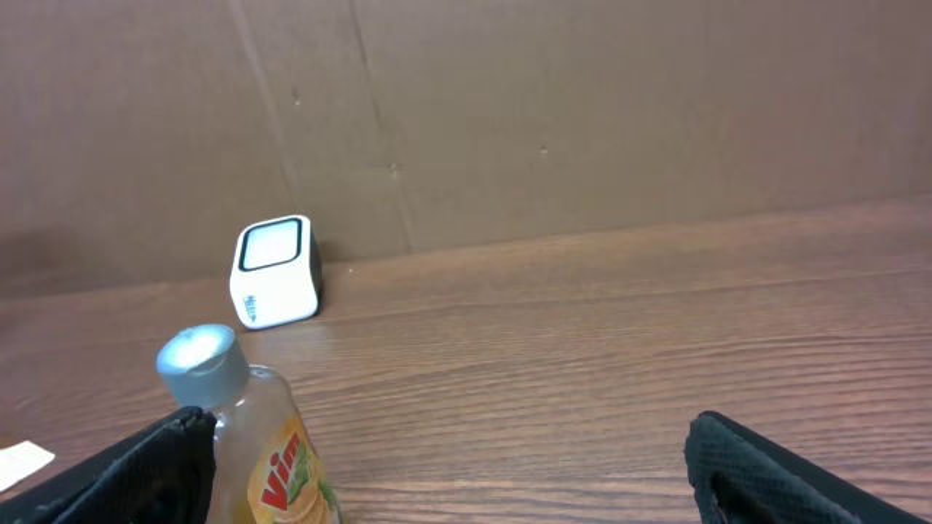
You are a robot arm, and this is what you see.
How far does the small bottle sit to either side of the jaws (centimetres)? Answer in JSON. Count right as positive.
Answer: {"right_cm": -8.5}
Vertically, in the gripper's view, how far is the small bottle from the jaws' center line (centimetres)? Answer in JSON. Use signs: + is up.
Answer: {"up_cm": -11.0}
Is the small bottle still farther away than 4.8 centimetres along the line the tool tip is pointing? Answer in JSON.
Answer: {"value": true}
